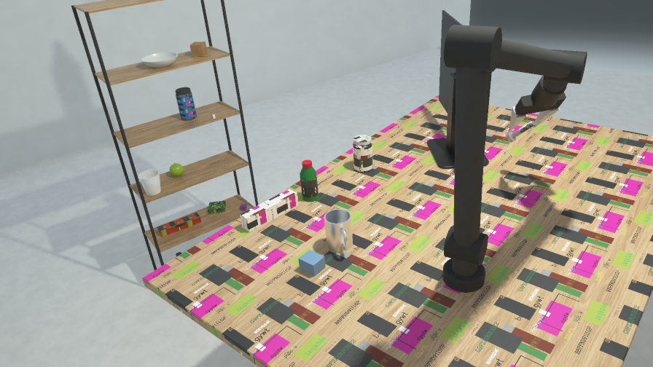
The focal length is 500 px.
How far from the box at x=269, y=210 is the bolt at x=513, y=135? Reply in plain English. roughly 0.76 m
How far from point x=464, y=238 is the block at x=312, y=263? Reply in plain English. roughly 0.37 m
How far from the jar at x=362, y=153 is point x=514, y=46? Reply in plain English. roughly 0.77 m
